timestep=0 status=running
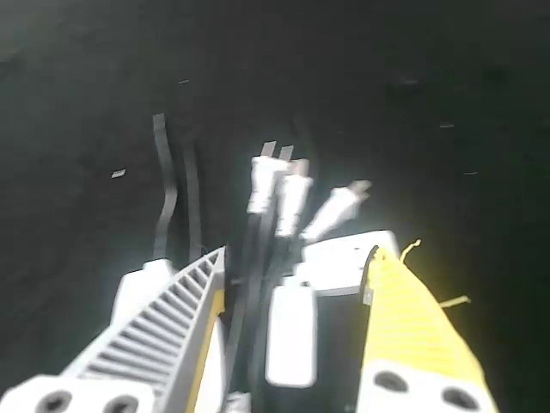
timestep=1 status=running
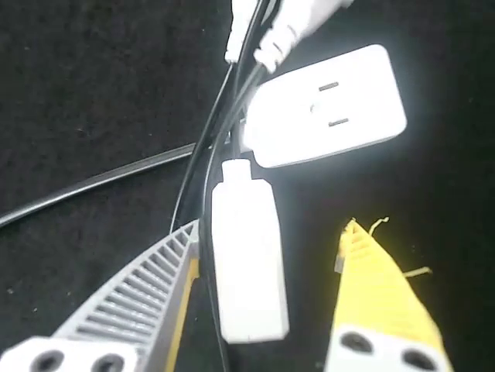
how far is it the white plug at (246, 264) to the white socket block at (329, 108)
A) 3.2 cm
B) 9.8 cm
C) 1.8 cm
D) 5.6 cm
D
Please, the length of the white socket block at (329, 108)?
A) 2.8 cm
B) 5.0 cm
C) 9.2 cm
B
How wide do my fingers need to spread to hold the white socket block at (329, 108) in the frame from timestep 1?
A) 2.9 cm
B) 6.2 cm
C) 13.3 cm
A
